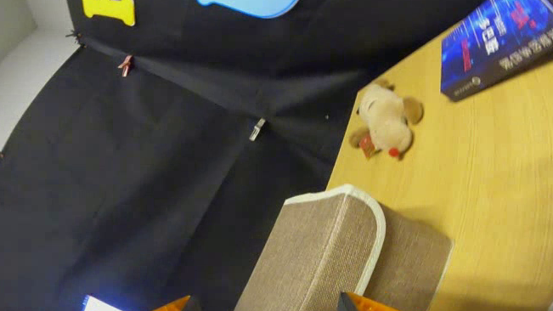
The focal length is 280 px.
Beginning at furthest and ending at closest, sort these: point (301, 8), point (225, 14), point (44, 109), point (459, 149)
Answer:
point (44, 109) > point (225, 14) > point (301, 8) > point (459, 149)

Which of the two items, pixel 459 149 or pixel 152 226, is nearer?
pixel 459 149

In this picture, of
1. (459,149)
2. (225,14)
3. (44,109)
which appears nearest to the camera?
(459,149)

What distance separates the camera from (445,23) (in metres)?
0.524

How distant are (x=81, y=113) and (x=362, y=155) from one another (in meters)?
1.326

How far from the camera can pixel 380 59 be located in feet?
2.507

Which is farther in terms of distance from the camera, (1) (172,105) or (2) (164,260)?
(1) (172,105)

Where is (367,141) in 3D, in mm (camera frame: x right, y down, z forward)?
(181, -35, 537)

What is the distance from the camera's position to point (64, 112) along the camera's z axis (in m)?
1.148

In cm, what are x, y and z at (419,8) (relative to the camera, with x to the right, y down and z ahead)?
(34.6, -43.0, 52.7)

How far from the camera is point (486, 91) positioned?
338 mm

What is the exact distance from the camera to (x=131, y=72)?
1.288m

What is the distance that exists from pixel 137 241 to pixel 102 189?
0.312 m

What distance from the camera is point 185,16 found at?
88.5cm

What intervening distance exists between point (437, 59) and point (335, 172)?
0.443 m

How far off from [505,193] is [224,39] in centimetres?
100.0

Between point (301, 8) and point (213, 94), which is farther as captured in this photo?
point (213, 94)

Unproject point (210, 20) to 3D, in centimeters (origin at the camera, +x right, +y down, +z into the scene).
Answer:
(-22.9, -56.1, 87.2)

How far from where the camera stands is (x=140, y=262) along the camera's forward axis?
3.040ft

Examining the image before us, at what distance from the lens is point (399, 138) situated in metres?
0.476

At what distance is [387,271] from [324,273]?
77 millimetres

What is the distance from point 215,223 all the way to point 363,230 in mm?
858

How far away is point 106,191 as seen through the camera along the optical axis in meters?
1.028
